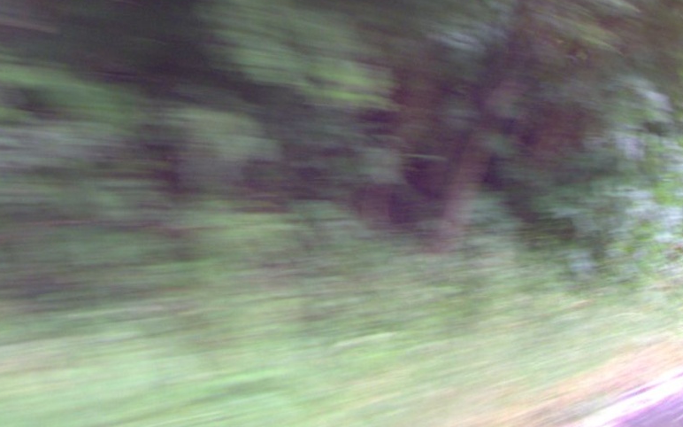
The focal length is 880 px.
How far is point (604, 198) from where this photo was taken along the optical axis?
9043 mm

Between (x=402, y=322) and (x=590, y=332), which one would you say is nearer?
(x=402, y=322)

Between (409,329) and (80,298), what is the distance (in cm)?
240

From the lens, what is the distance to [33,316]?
5097 millimetres

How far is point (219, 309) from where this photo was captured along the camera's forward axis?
16.7 ft

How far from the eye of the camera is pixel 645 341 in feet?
23.3

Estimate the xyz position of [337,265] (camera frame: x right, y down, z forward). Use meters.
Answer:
(-0.06, 0.40, 7.24)

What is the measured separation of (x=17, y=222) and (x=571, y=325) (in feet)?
13.3

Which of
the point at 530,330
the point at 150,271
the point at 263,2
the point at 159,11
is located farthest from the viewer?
the point at 530,330

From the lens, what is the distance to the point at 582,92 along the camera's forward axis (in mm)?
9744

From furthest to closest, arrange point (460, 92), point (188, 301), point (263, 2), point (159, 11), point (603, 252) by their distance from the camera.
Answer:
point (603, 252)
point (460, 92)
point (159, 11)
point (188, 301)
point (263, 2)

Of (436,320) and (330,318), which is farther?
(436,320)

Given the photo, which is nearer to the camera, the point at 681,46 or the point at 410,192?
the point at 681,46

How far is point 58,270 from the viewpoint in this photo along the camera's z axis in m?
5.84

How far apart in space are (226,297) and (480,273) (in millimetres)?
2629

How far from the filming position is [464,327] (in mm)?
7014

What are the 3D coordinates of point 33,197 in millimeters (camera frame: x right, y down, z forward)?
(-2194, -102, 6010)

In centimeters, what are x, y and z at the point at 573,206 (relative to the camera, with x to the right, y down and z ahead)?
(215, -7, 906)

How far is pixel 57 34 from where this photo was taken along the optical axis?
253 inches

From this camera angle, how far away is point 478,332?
6.51m

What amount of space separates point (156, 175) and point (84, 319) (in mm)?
2724

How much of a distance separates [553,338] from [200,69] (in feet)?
10.9

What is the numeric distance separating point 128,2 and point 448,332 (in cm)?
356
